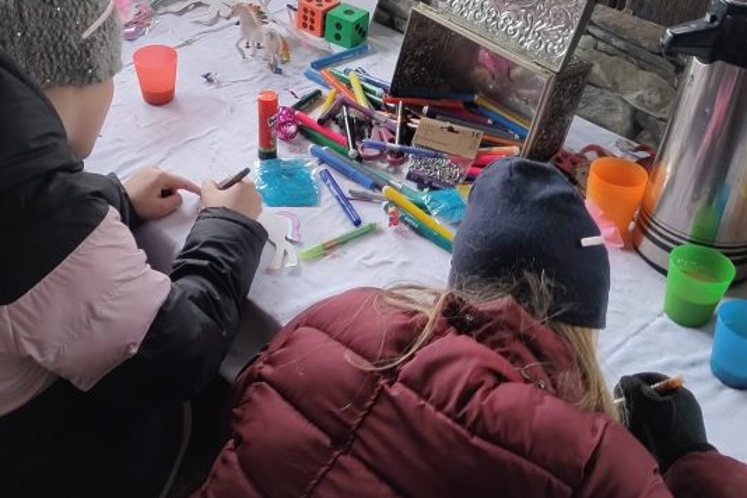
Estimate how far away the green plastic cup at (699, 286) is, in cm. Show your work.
Edges: (697, 245), (697, 328)
Actual span across the line of sight ≈ 11.1 cm
Span in pixels = 328 - 245 = 83 px
Focal length ≈ 900 px
Depth = focal length · actual span / span in pixels = 900 · 11.1 / 83 = 120.4 cm
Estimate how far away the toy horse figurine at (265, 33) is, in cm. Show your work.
Edges: (233, 8), (288, 63)
Actual span across the line of sight ≈ 16.2 cm
Span in pixels = √((288 - 233)² + (63 - 8)²) = 78 px
Depth = focal length · actual span / span in pixels = 900 · 16.2 / 78 = 186.9 cm
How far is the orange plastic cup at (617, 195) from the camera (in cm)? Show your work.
Edges: (616, 156), (616, 246)
Actual span across the line of sight ≈ 13.4 cm
Span in pixels = 246 - 156 = 90 px
Depth = focal length · actual span / span in pixels = 900 · 13.4 / 90 = 134.0 cm
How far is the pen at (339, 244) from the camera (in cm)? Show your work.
Edges: (299, 260), (379, 225)
Actual span across the line of sight ≈ 13.0 cm
Span in pixels = √((379 - 299)² + (260 - 225)²) = 87 px
Depth = focal length · actual span / span in pixels = 900 · 13.0 / 87 = 134.5 cm
